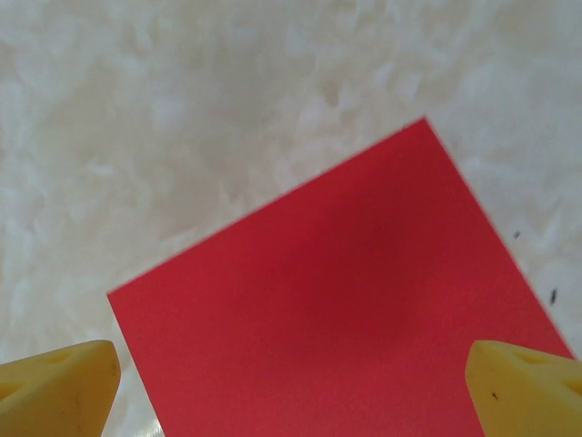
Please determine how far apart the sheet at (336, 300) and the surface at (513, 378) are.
10.1 cm.
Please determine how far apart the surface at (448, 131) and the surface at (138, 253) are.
16.8 cm.
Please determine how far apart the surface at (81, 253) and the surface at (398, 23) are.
20.6 cm.
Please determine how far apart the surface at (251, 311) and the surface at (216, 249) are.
3.6 cm.
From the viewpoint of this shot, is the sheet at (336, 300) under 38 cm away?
Yes.
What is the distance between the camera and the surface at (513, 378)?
7.5 cm.
